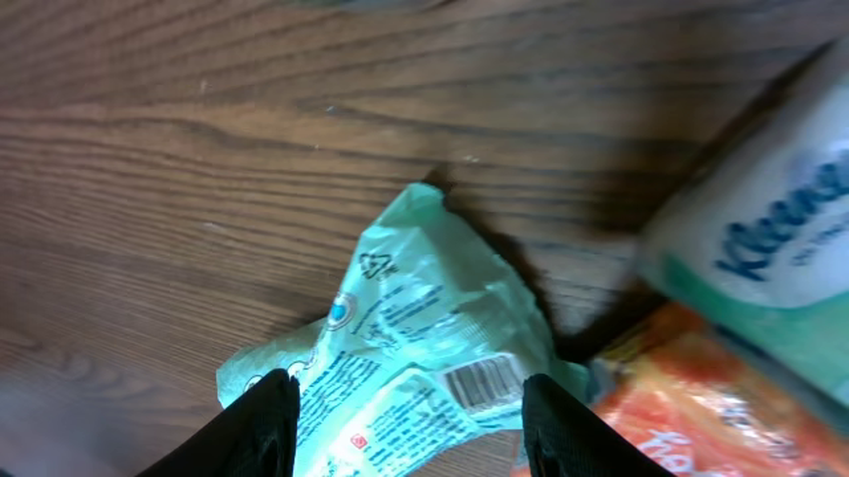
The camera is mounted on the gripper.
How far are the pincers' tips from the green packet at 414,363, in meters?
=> 0.034 m
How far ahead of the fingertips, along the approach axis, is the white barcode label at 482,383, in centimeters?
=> 2.2 cm
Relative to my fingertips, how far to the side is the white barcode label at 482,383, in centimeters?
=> right: 1.7 cm
